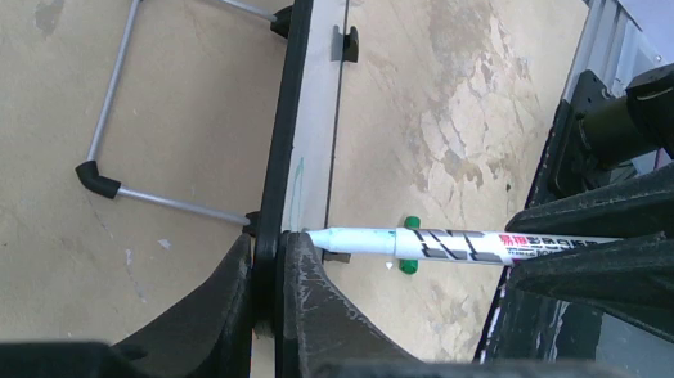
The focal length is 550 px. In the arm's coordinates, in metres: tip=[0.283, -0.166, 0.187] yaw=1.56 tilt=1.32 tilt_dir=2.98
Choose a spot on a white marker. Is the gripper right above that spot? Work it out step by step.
White marker: at (473, 247)
Where the gripper would land: (122, 330)
Error right in the image ≈ 0.062 m
Error up in the image ≈ 0.006 m
Image right, in the arm's axes = (cos(yaw), sin(yaw)) = (cos(1.56), sin(1.56)) = (0.011, 1.000)
Image up, in the arm's axes = (-sin(yaw), cos(yaw)) = (-1.000, 0.011)
Move = error right · image right + error up · image up = 0.062 · (0.011, 1.000) + 0.006 · (-1.000, 0.011) = (-0.005, 0.062) m
New position = tip + move = (0.283, -0.166) + (-0.005, 0.062) = (0.278, -0.104) m
Distance to move = √((-0.005)² + 0.062²) = 0.062 m
Lined up (within 0.02 m)? 0.062 ≥ 0.02, so no
